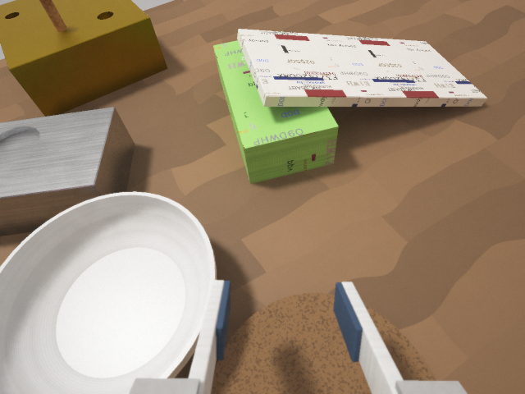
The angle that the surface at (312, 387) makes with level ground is 0°.
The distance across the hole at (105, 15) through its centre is 1.3 centimetres.
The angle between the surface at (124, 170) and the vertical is 0°.
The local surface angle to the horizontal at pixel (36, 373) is 38°.
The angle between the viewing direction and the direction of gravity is 37°.
